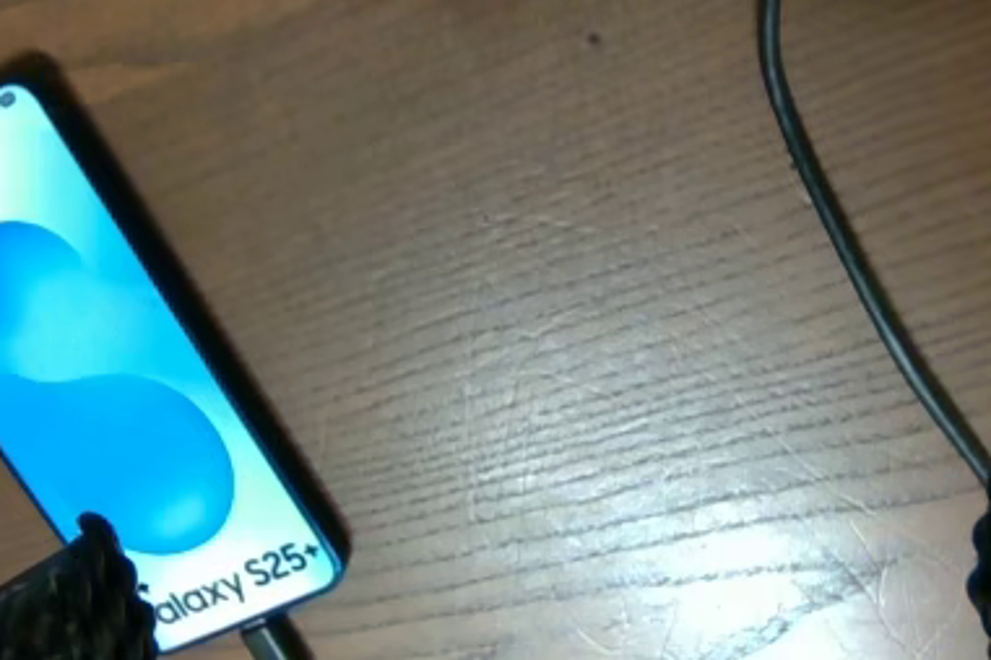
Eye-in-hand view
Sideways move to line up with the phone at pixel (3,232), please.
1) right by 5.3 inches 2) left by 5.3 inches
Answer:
2
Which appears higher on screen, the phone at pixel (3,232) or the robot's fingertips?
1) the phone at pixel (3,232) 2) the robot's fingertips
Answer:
1
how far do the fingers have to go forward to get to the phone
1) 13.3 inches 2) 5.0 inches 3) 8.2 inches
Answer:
2
